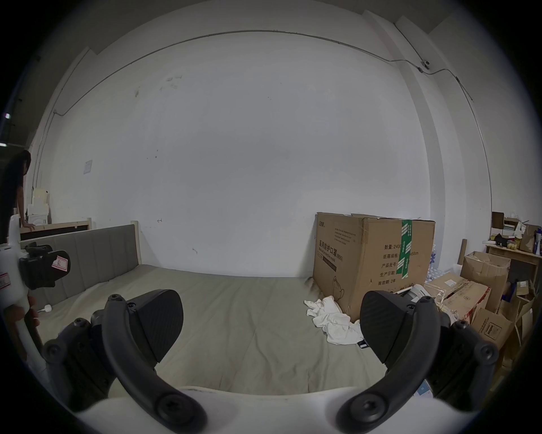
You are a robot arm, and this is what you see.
Measured from the camera, pixel (376, 149) is 1167 mm away.
The distance between the lens and pixel (232, 262) is 1165 mm.
The distance from the camera to pixel (294, 242) comes out to 1179 mm.
Of pixel (397, 205) and pixel (193, 277), the lower depth value goes to pixel (193, 277).
Pixel (229, 226) has a depth from the camera of 1154 mm.
Seen from the camera, pixel (179, 112) lies at a depth of 1084 mm.
A string stretched from pixel (294, 242) to pixel (232, 262) would measure 488 mm.
